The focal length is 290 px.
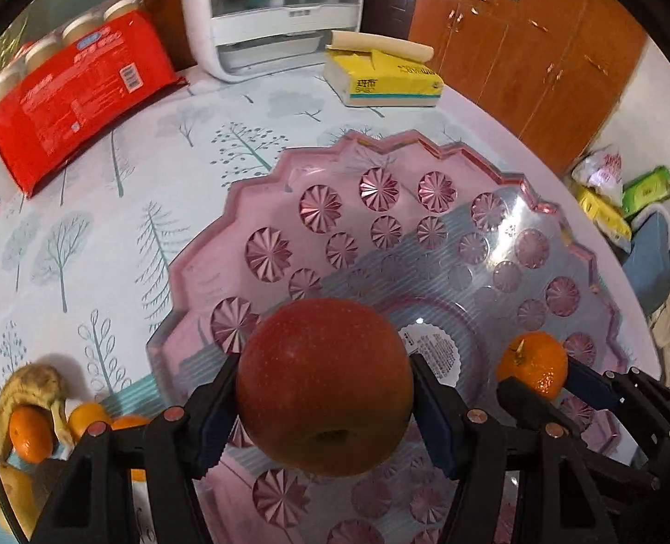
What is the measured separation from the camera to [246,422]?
0.269ft

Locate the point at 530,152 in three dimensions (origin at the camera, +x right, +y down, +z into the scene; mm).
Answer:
(291, -180, 321)

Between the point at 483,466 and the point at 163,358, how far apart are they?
113 mm

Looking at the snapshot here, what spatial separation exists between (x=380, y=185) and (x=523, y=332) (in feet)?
0.472

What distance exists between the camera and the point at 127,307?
0.167 m

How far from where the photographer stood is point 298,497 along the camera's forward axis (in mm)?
95

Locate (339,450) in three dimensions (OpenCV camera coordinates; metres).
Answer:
(0.002, 0.057, 0.079)

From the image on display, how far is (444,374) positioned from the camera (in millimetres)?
164

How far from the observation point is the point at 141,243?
193 mm

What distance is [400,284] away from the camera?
0.616ft

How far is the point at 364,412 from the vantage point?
0.075 meters

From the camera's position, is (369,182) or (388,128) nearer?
(369,182)

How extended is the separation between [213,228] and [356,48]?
301 millimetres

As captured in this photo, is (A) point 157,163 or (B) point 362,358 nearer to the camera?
(B) point 362,358

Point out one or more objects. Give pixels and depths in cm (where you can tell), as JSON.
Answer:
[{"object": "red pack", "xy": [78, 93]}, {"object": "white appliance", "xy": [277, 23]}, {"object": "yellow tissue pack", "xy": [388, 82], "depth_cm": 28.0}, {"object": "large red apple", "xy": [324, 387], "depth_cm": 7.2}, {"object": "banana", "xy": [30, 388]}, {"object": "pale fruit", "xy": [13, 495]}]

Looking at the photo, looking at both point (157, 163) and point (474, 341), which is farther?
point (157, 163)

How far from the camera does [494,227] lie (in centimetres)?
18.3

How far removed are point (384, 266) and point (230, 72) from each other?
0.352m
